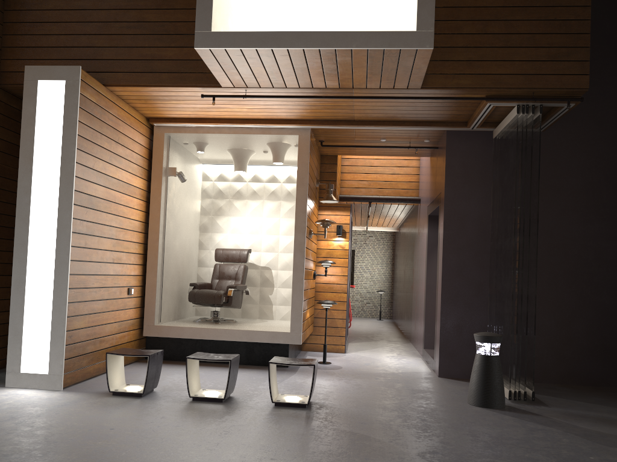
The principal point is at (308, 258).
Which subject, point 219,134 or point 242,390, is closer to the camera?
point 242,390

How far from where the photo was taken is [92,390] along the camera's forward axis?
504cm

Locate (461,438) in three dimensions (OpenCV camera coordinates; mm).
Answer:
(1145, 1356, 3999)

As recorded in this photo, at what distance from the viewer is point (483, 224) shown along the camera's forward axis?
6529 mm

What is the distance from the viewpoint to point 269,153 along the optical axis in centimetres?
774

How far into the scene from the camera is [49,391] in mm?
4942

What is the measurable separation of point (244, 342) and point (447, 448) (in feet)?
11.7

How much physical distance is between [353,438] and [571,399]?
2.95 metres

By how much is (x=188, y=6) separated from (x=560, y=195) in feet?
15.6

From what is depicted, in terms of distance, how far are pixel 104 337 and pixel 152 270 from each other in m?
1.22

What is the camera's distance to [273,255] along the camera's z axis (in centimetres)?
831

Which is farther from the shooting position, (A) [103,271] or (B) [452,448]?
(A) [103,271]

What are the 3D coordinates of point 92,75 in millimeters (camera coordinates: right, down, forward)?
(-2266, -1914, 5599)

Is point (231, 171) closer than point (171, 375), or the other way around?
point (171, 375)

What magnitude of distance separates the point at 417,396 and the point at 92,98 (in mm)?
4431

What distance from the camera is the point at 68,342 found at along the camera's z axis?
16.6ft

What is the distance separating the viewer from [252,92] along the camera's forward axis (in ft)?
18.3

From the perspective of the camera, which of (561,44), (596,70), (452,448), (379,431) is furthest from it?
(596,70)

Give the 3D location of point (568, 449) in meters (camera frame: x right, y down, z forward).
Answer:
(1.87, 1.38, 3.84)

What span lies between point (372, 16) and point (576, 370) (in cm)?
481

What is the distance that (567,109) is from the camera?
17.1 ft

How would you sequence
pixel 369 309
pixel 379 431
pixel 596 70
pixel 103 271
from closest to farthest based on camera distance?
1. pixel 379 431
2. pixel 103 271
3. pixel 596 70
4. pixel 369 309

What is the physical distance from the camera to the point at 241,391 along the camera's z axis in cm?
528
